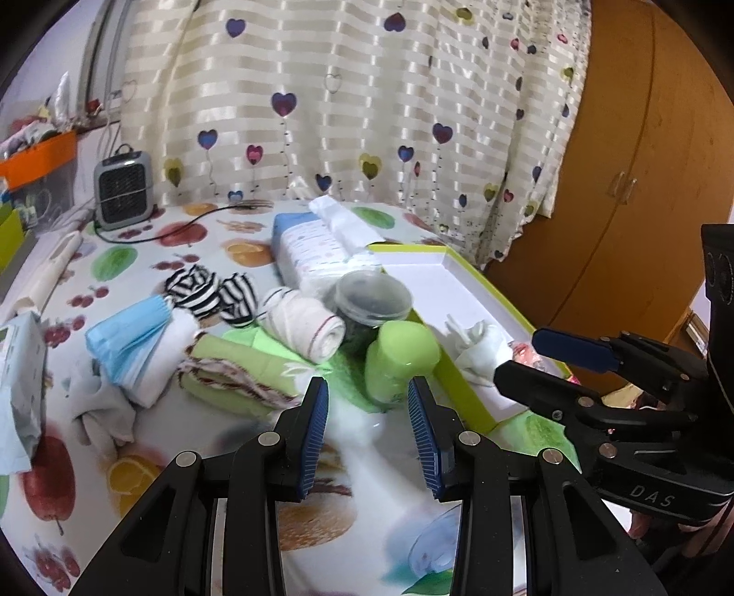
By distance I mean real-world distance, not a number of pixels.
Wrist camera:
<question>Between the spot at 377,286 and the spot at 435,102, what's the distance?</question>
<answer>696mm.</answer>
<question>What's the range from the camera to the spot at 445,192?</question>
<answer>839mm.</answer>
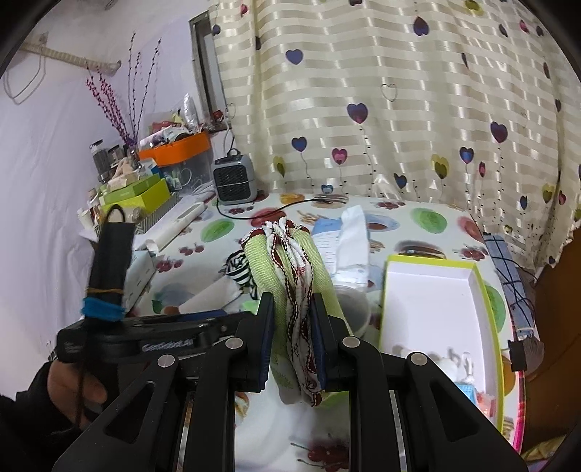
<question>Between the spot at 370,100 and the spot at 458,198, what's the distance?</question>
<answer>388mm.</answer>
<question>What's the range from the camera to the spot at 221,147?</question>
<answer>797mm.</answer>
